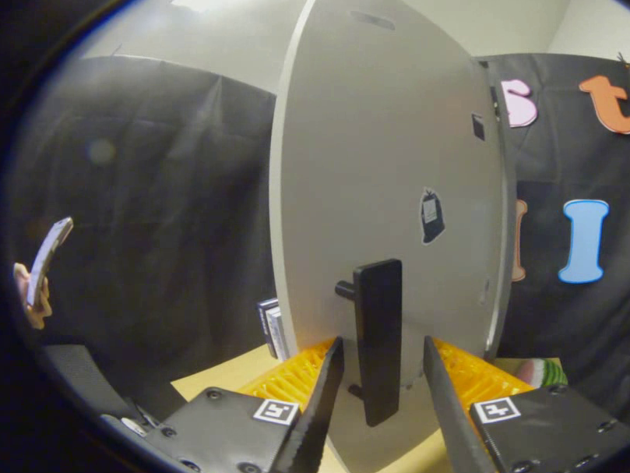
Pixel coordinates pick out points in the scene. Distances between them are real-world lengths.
Input: Measure point (x=532, y=127) to point (x=235, y=259), straight line.
Output: 1.145 metres
Input: What's the depth of point (x=532, y=127) in this frame?
Output: 0.473 metres
Input: Along the viewing direction, how far away is point (x=204, y=233)?
Output: 0.877 metres
Input: distance camera point (x=570, y=117)
Output: 0.361 metres
Input: What's the z-distance of point (x=552, y=166) from the camera?
Output: 0.454 metres
Input: I want to know how far point (x=235, y=259) is from the camera.
Output: 0.969 metres
Input: In this image, is point (x=224, y=172) over 2 metres away from the camera? (yes/no)
Output: no
